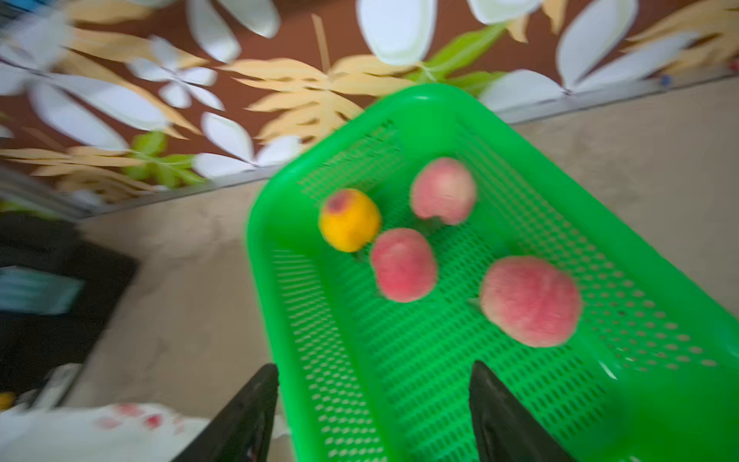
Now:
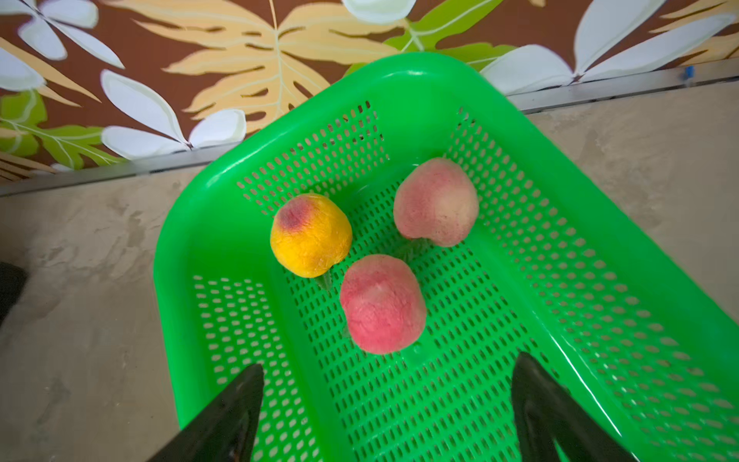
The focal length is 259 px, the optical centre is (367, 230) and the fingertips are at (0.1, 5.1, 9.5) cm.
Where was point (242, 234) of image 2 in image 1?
[299, 220]
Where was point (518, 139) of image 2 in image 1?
[502, 141]
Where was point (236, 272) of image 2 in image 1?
[295, 248]
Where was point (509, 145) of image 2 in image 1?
[496, 146]
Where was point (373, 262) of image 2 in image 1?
[395, 231]
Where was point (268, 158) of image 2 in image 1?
[317, 164]
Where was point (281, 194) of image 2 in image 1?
[328, 191]
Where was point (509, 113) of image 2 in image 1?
[494, 122]
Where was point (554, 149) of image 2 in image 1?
[530, 146]
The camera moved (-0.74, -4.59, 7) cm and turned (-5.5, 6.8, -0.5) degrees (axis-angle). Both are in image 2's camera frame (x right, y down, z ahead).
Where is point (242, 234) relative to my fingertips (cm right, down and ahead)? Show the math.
Match in image 1: (299, 220)
Lens distortion: small
Without the rotation = (299, 220) rotated by (5.5, -6.8, 0.5) degrees = (264, 193)
Parallax in y = 193 - 234 = -41 px
Pixels from centre = 193 - 230 = -37 px
Depth = (focal length * move down - pixels from centre * move ahead) / parallax = (259 * (-4.59) - (-37) * 7) / (-41) = (-1188.81 - (-259)) / (-41) = -929.81 / (-41) = 22.7 cm
Right of the camera = (x - centre x) * depth / focal length = (242 - 367) * 22.7 / 259 = -11.0 cm
Down from the camera = (y - centre y) * depth / focal length = (234 - 230) * 22.7 / 259 = 0.4 cm
Offset = (right, down, depth) - fingertips = (-11.0, 0.4, 22.7) - (0.1, 5.1, 9.5) = (-11.1, -4.7, 13.2) cm
Between the fingers? no
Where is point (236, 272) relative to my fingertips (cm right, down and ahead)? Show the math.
Match in image 1: (295, 248)
Lens distortion: small
Without the rotation = (295, 248) rotated by (5.5, -6.8, 0.5) degrees = (261, 223)
Parallax in y = 223 - 272 = -49 px
Pixels from centre = 223 - 230 = -7 px
Depth = (focal length * move down - pixels from centre * move ahead) / parallax = (259 * (-4.59) - (-7) * 7) / (-49) = (-1188.81 - (-49)) / (-49) = -1139.81 / (-49) = 23.3 cm
Right of the camera ≈ -11.8 cm
Down from the camera ≈ 3.5 cm
Offset = (right, down, depth) - fingertips = (-11.8, 3.5, 23.3) - (0.1, 5.1, 9.5) = (-11.9, -1.6, 13.8) cm
Between the fingers? no
